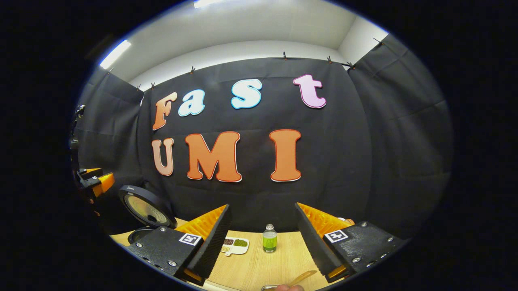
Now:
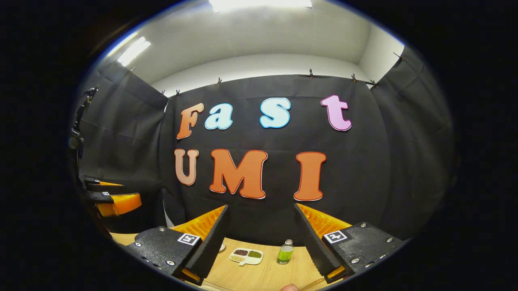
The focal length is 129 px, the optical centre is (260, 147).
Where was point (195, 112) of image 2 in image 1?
[169, 101]
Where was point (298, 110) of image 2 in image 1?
[270, 89]
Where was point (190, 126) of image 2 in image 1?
[164, 115]
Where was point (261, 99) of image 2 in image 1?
[233, 82]
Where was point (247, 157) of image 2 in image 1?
[220, 139]
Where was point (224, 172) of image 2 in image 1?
[199, 157]
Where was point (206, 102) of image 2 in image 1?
[179, 90]
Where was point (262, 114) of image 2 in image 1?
[233, 96]
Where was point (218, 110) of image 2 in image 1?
[191, 97]
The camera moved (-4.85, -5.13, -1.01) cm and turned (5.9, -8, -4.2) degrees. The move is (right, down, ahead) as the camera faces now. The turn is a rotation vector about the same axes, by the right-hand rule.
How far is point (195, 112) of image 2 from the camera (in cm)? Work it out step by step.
In image 1: (169, 101)
Lens distortion: too large to triangulate
Depth by eye: about 93.1 cm
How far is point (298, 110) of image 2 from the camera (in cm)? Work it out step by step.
In image 1: (270, 89)
Lens distortion: too large to triangulate
Depth by eye: about 74.3 cm
